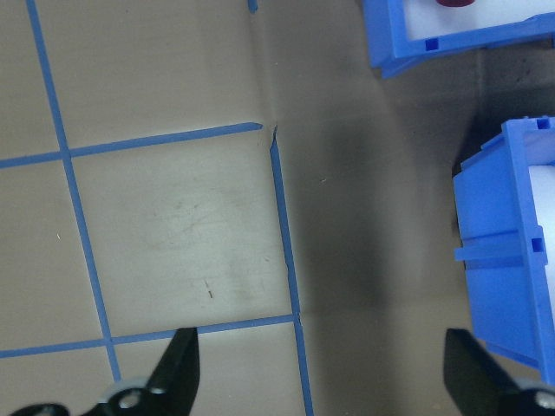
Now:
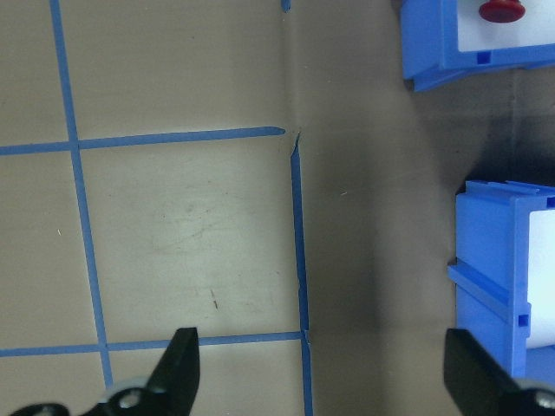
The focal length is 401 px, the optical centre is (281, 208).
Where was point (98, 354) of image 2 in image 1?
[104, 348]
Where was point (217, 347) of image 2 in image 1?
[215, 334]
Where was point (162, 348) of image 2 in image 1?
[163, 341]
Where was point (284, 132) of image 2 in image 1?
[261, 126]
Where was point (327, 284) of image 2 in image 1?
[314, 268]
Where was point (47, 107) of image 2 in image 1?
[37, 119]
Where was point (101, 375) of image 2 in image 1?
[108, 368]
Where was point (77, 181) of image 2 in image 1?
[71, 187]
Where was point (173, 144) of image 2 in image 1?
[158, 145]
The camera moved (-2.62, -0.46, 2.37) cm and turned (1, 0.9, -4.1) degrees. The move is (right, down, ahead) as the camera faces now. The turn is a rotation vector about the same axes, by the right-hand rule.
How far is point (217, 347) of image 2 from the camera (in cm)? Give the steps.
Match in image 1: (215, 334)
Lens distortion: small
With the camera's turn undone = (215, 334) rotated by (-1, -0.9, 4.1) degrees = (199, 337)
Parallax in x = 199 − 217 = -18 px
Pixels from centre = 199 − 281 = -82 px
Depth = (focal length × move right − pixels from centre × move ahead) / parallax = (401 × (-2.62) − (-82) × 2.37) / (-18) = (-1050.62 − (-194.34)) / (-18) = -856.28 / (-18) = 47.6 cm
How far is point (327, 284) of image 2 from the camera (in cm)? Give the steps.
Match in image 1: (314, 268)
Lens distortion: small
With the camera's turn undone = (314, 268) rotated by (-1, -0.9, 4.1) degrees = (303, 277)
Parallax in x = 303 − 327 = -24 px
Pixels from centre = 303 − 281 = 22 px
Depth = (focal length × move right − pixels from centre × move ahead) / parallax = (401 × (-2.62) − 22 × 2.37) / (-24) = (-1050.62 − 52.14) / (-24) = -1102.76 / (-24) = 45.9 cm
